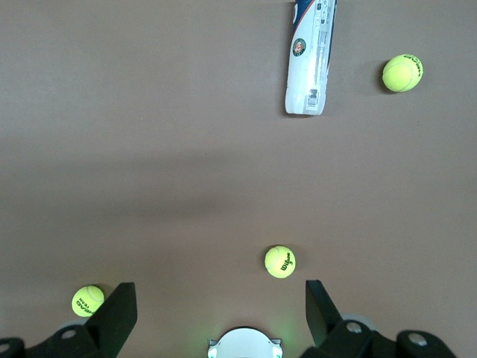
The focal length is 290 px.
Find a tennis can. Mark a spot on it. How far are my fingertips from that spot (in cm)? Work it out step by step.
Where the fingertips would meet: pixel (221, 285), depth ≈ 16.4 cm
Tennis can: pixel (311, 56), depth ≈ 51.0 cm
Forward = object depth - fingertip depth = 51.0 - 16.4 = 34.6 cm
Right of the fingertips ≈ 13.7 cm
Down from the fingertips ≈ -28.0 cm
Total distance = √(forward² + right² + down²) = √(34.6² + 13.7² + (-28.0)²) = 46.6 cm
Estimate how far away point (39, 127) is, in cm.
61.3
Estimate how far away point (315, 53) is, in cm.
50.8
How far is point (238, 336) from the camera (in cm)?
70.4
